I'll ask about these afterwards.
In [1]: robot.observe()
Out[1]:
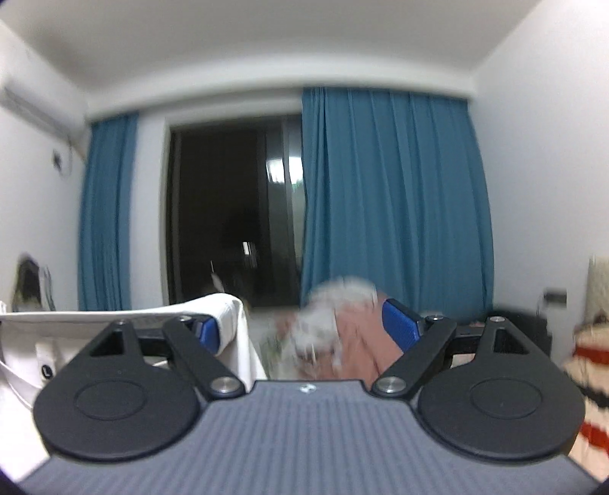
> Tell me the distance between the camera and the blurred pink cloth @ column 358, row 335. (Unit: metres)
about 1.3 meters
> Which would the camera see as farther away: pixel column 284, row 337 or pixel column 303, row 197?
pixel column 303, row 197
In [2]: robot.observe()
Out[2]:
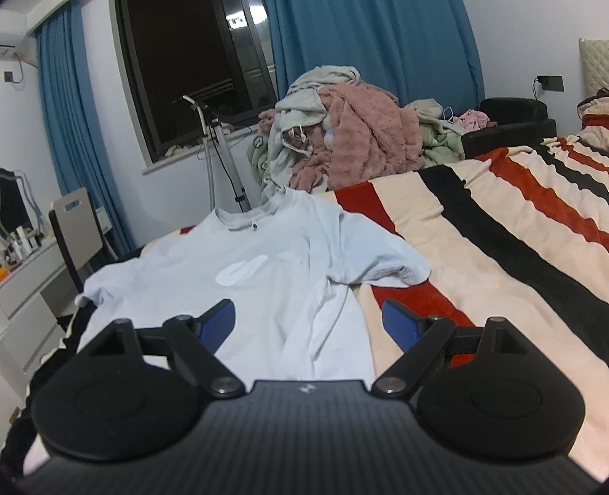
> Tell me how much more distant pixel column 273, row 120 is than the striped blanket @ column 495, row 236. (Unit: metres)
about 0.9 meters
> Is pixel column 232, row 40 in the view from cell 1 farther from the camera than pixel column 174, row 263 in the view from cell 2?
yes
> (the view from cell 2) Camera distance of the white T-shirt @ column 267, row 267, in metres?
about 0.5 meters
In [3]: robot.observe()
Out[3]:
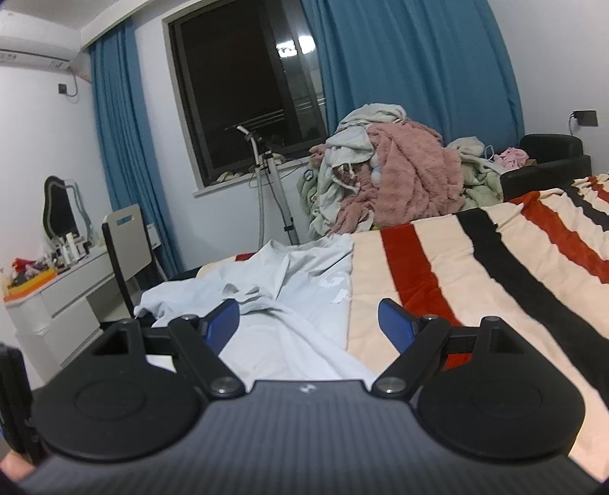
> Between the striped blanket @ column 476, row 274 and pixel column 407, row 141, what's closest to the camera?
the striped blanket @ column 476, row 274
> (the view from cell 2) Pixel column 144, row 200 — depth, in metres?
about 1.7 meters
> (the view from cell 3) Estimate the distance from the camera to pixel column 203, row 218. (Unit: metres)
about 2.0 meters
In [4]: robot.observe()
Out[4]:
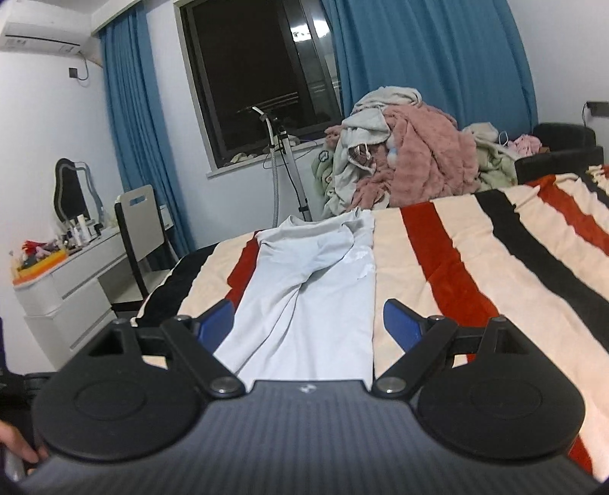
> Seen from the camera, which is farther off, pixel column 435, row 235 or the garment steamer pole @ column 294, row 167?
the garment steamer pole @ column 294, row 167
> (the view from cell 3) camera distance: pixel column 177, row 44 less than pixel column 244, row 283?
no
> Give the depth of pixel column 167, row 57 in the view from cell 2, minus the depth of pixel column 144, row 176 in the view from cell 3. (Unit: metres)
-0.3 meters
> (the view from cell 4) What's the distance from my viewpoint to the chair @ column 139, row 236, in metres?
about 1.3 meters
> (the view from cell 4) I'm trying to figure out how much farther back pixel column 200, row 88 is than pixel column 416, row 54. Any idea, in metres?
about 0.3 meters
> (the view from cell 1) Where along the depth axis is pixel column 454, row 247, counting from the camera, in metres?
about 1.8 meters
